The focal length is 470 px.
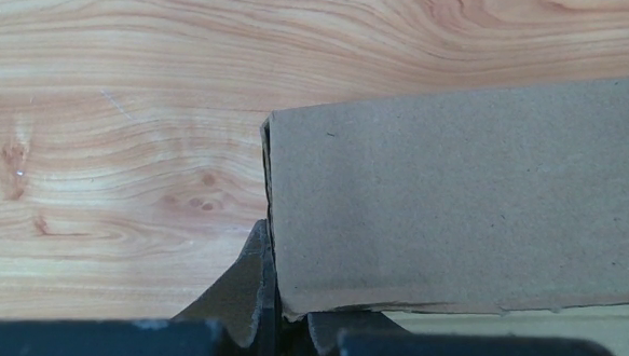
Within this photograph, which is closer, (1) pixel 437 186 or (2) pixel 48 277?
(1) pixel 437 186

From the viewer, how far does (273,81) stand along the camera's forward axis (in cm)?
19.8

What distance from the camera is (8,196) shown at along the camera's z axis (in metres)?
0.20

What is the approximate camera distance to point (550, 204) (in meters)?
0.09

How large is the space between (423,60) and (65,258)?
6.85 inches

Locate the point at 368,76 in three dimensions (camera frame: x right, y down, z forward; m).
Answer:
(0.022, -0.042, 0.195)

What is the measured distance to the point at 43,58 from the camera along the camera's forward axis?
205 millimetres

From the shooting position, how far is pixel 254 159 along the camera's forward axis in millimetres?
195

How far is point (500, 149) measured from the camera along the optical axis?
9.3cm

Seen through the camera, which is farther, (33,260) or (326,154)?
(33,260)

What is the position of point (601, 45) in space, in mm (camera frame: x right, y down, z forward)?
(114, -53, 191)

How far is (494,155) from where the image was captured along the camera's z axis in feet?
0.30

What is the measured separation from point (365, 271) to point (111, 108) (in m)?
0.16

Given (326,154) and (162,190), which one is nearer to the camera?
(326,154)

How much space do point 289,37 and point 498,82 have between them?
0.09 metres

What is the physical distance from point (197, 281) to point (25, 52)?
0.435ft

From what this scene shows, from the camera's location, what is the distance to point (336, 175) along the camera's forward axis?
0.10 m

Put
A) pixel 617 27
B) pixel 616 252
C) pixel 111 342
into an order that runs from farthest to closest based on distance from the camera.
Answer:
1. pixel 617 27
2. pixel 616 252
3. pixel 111 342

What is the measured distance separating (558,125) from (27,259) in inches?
8.16

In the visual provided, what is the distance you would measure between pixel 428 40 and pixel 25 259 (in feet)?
0.65

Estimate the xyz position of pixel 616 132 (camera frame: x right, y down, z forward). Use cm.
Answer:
(5.8, -0.9, 9.2)

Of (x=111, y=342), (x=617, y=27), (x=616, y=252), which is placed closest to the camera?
(x=111, y=342)

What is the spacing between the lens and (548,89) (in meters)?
0.10
